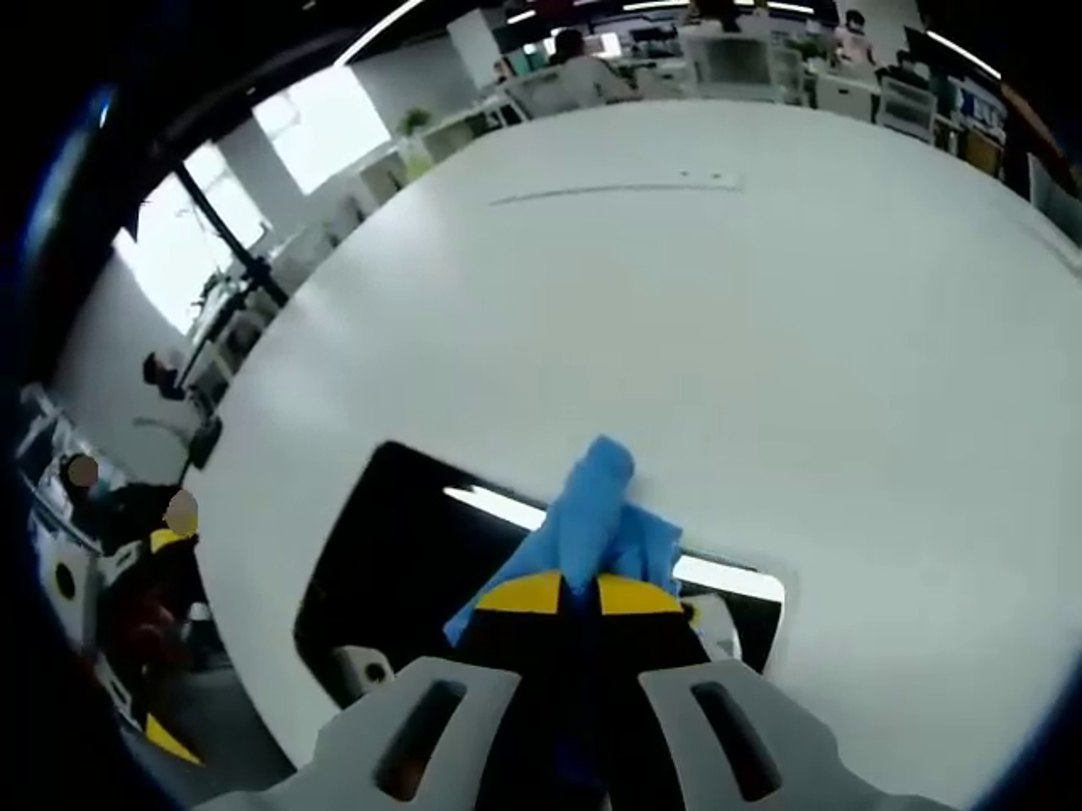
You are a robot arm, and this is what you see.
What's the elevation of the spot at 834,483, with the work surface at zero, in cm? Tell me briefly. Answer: Measured up from the work surface, the spot at 834,483 is at 0.0cm.
